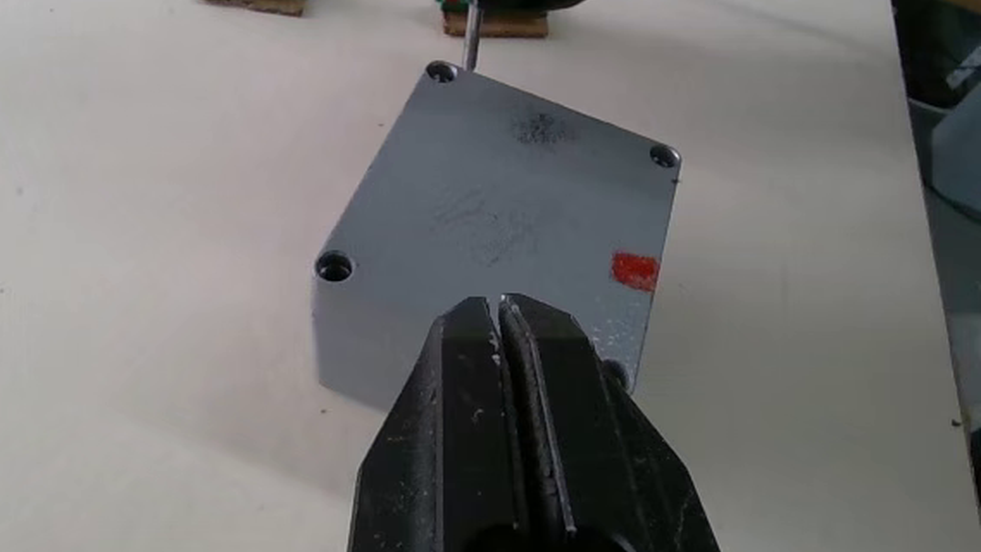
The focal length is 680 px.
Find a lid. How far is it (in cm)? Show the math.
Location: (507, 225)
Edges: (338, 222), (654, 287)
Size in pixels = sqrt((654 - 338)**2 + (287 - 222)**2) = 323 px
Real size ~ 7.1 cm
Distance = focal length * real size / size in pixels = 680 * 7.1 / 323 = 14.9 cm
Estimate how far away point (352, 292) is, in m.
0.141
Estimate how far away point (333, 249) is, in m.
0.145
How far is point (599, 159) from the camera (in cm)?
16.8
